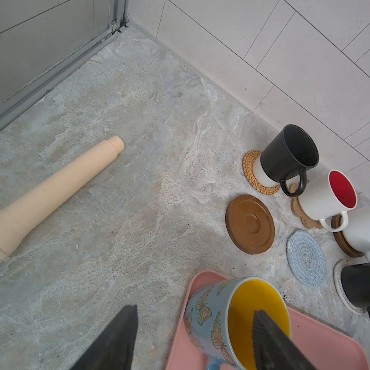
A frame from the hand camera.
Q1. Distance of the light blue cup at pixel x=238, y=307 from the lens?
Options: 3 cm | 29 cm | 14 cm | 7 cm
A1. 29 cm

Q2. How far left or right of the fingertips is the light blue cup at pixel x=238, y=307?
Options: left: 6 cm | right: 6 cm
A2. right: 6 cm

